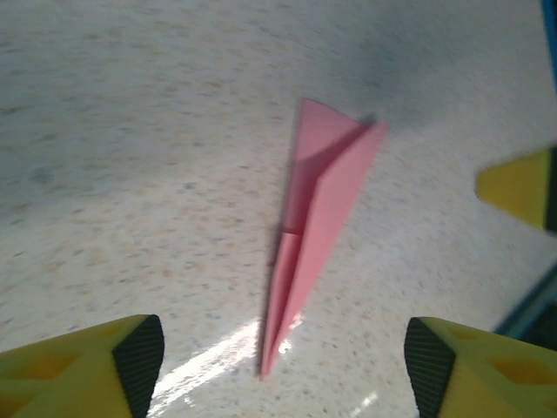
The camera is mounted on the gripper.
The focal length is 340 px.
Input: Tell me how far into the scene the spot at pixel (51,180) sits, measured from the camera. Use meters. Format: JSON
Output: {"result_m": 0.166}
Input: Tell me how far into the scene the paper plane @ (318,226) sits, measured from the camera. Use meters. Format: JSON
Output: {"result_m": 0.231}
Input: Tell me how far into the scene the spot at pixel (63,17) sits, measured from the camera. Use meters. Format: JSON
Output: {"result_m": 0.171}
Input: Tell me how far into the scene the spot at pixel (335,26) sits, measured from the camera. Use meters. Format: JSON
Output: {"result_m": 0.270}
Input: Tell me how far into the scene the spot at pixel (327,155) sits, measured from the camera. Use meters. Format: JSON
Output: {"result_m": 0.260}
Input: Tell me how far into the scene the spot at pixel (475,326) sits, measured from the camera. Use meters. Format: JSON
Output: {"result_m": 0.360}
